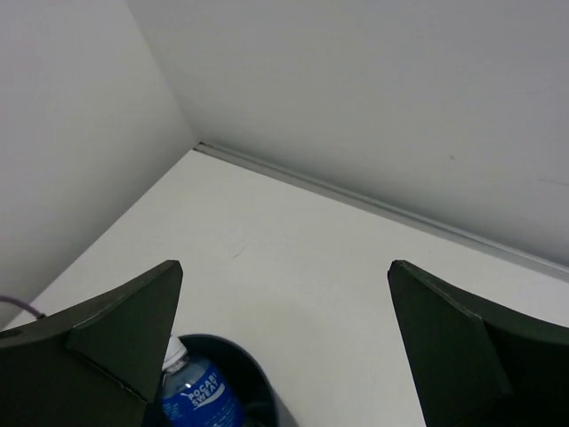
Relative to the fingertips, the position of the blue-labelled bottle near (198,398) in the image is lower.
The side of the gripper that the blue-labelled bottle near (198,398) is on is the left.
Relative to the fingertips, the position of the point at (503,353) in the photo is lower.
